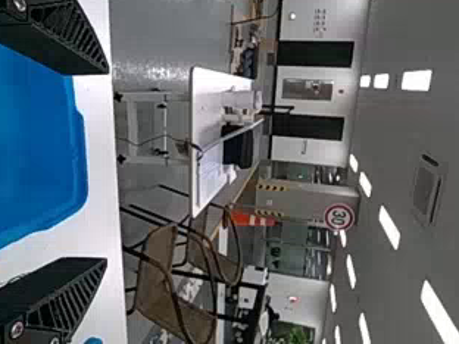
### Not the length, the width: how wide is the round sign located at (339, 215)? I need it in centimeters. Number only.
42.2

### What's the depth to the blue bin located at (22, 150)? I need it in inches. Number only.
15.5

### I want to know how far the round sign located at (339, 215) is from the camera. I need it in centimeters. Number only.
499.6

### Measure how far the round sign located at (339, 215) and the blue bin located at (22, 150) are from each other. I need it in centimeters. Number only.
509.5

